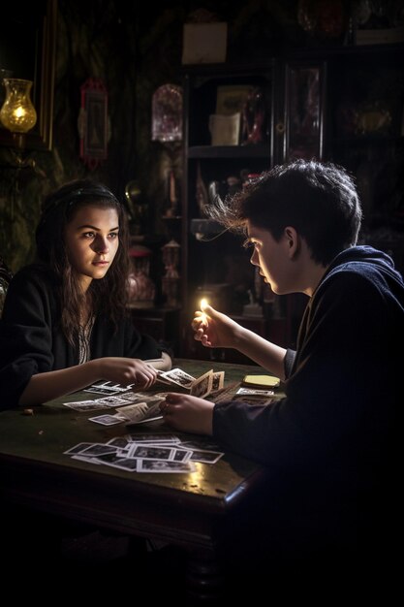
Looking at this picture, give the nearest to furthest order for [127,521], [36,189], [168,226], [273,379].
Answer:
[127,521], [273,379], [36,189], [168,226]

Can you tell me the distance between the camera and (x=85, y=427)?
73.1 inches

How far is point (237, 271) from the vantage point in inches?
216

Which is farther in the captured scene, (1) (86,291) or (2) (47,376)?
(1) (86,291)

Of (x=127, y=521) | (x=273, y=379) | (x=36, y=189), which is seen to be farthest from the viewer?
(x=36, y=189)

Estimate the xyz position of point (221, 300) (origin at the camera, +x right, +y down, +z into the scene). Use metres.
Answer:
(0.15, -0.03, 5.06)

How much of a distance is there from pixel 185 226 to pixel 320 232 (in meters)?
3.30

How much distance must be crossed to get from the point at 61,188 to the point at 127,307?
22.5 inches

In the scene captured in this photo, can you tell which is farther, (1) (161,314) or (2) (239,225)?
(1) (161,314)

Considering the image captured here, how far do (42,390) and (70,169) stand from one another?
10.3 ft

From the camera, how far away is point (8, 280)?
11.3 feet

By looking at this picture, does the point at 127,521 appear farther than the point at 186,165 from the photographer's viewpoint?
No

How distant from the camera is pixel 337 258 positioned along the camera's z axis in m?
1.75

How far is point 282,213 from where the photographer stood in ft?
6.19

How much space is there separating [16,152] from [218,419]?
3106mm

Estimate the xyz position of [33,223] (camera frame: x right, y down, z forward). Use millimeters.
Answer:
(-1147, -544, 4562)

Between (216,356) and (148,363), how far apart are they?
7.28ft

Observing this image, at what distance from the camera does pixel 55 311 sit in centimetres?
254

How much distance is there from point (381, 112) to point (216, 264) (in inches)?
67.5

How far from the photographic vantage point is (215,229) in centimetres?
499

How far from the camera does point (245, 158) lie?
17.2 feet

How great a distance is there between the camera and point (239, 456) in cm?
162

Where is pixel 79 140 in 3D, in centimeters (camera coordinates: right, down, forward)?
(-91, -121, 499)
